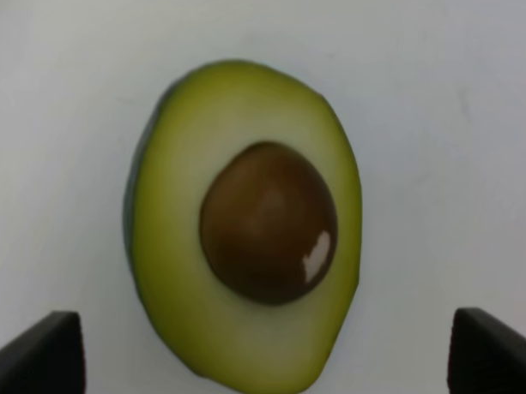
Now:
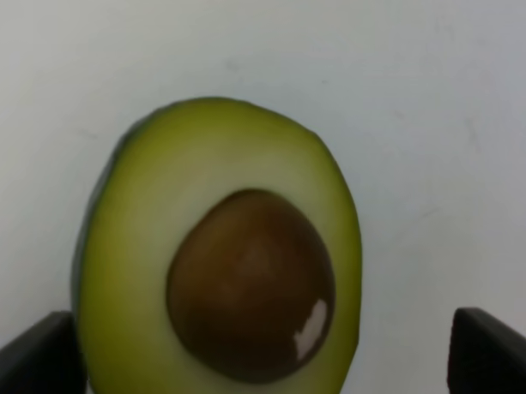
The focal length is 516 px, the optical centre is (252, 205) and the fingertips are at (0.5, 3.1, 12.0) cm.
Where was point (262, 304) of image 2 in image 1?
[276, 232]
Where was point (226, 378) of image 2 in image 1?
[247, 299]
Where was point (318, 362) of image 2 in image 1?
[323, 290]
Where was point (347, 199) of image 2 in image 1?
[349, 154]
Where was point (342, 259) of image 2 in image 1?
[345, 209]
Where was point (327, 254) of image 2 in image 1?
[331, 197]
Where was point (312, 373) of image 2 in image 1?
[318, 299]
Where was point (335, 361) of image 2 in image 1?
[338, 295]
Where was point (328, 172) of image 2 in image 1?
[332, 130]
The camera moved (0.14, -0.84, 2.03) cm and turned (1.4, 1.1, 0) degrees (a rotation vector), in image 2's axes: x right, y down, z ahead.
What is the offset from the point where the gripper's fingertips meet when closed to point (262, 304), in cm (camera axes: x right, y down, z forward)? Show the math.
In image 1: (276, 232)
Lens distortion: small
With the camera's turn undone = (276, 232) rotated by (-1.4, -1.1, 0) degrees = (266, 245)
Parallax in y = 245 − 304 = -59 px
Pixels from centre = 245 − 205 = 40 px
Depth = (focal length × move down − pixels from centre × move ahead) ÷ parallax = (516 × (-0.84) − 40 × 2.03) ÷ (-59) = (-433.44 − 81.2) ÷ (-59) = -514.64 ÷ (-59) = 8.7 cm
Right of the camera = (x − centre x) × depth ÷ focal length = (262 − 252) × 8.7 ÷ 516 = 0.2 cm
Down from the camera = (y − centre y) × depth ÷ focal length = (304 − 205) × 8.7 ÷ 516 = 1.7 cm
Offset = (right, down, depth) − fingertips = (0.2, 1.7, 8.7) − (0.5, 3.1, 12.0) = (-0.3, -1.4, -3.3) cm
If I closed now, would that point be between the fingertips? no
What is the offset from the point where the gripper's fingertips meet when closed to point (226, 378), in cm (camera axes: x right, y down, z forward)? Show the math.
In image 1: (247, 299)
Lens distortion: small
With the camera's turn undone = (247, 299) rotated by (-1.4, -1.1, 0) degrees = (237, 312)
Parallax in y = 312 − 378 = -66 px
Pixels from centre = 312 − 205 = 107 px
Depth = (focal length × move down − pixels from centre × move ahead) ÷ parallax = (516 × (-0.84) − 107 × 2.03) ÷ (-66) = (-433.44 − 217.21) ÷ (-66) = -650.65 ÷ (-66) = 9.9 cm
Right of the camera = (x − centre x) × depth ÷ focal length = (226 − 252) × 9.9 ÷ 516 = -0.5 cm
Down from the camera = (y − centre y) × depth ÷ focal length = (378 − 205) × 9.9 ÷ 516 = 3.3 cm
Offset = (right, down, depth) − fingertips = (-0.5, 3.3, 9.9) − (0.5, 3.1, 12.0) = (-1.0, 0.2, -2.1) cm
If I closed now, would that point be between the fingertips? yes
